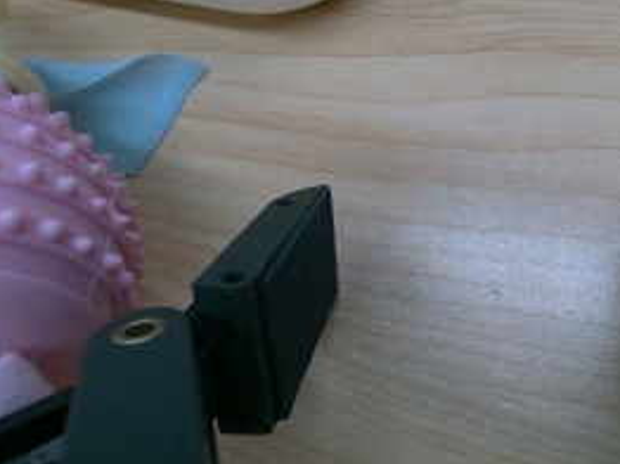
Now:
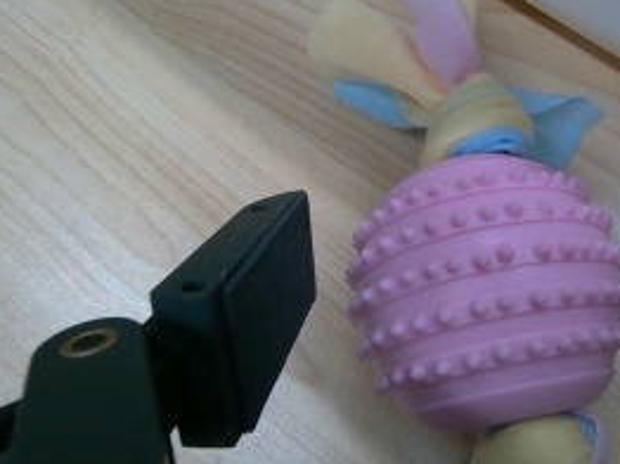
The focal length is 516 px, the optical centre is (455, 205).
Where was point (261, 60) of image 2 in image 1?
out of view
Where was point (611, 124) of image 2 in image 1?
[220, 76]
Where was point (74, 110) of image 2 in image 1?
out of view
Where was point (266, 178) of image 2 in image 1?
out of view
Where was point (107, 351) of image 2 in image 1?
on the gripper
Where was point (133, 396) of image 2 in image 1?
on the gripper
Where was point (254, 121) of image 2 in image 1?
out of view
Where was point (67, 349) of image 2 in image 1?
on the gripper
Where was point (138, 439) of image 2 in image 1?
on the gripper
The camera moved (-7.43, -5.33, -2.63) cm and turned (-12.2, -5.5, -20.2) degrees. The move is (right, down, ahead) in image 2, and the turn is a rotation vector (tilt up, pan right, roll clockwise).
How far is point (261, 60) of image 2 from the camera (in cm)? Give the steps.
In image 1: out of view, so can't triangulate
Depth by eye: about 15.1 cm
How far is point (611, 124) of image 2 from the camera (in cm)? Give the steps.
In image 1: (220, 76)
Lens distortion: small
Without the rotation = (220, 76) rotated by (12.2, 5.5, 20.2) degrees = (339, -112)
Shift in x = 339 - 611 = -272 px
Pixels from centre = 339 - 455 = -116 px
Depth = (focal length * move right - pixels from centre * move ahead) / shift = (516 * (-7.43) - (-116) * (-2.63)) / (-272) = (-3833.88 - 305.08) / (-272) = -4138.96 / (-272) = 15.2 cm
